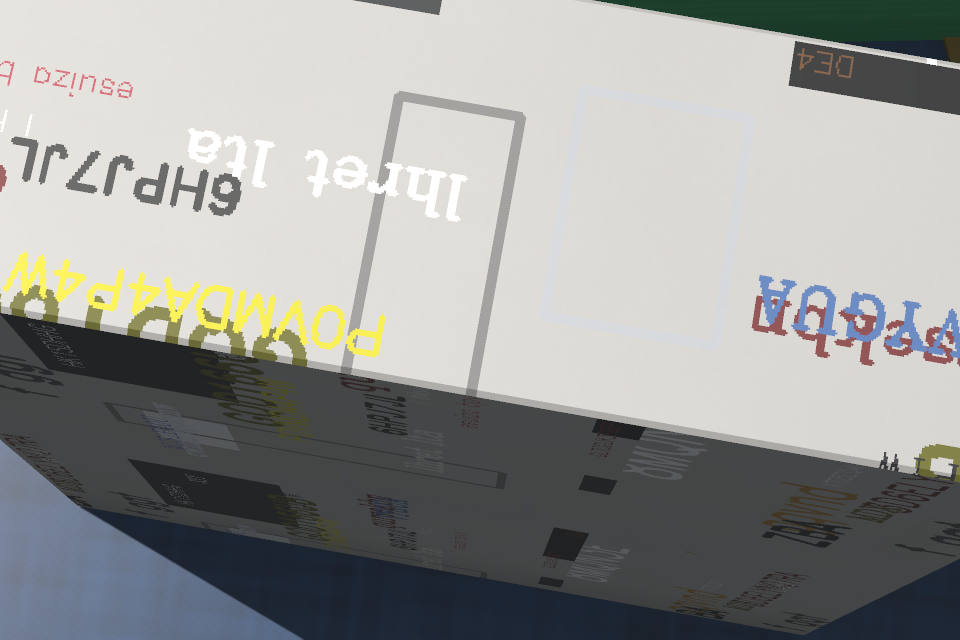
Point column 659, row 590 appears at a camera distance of 47.0 centimetres.
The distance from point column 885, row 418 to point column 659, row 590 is 18.5 centimetres.
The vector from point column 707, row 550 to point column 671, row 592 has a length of 7.5 centimetres.
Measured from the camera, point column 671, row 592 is 47.0 centimetres away.
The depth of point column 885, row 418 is 29.2 centimetres.
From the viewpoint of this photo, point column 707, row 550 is 39.7 centimetres away.
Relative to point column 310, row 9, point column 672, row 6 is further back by 20.9 centimetres.
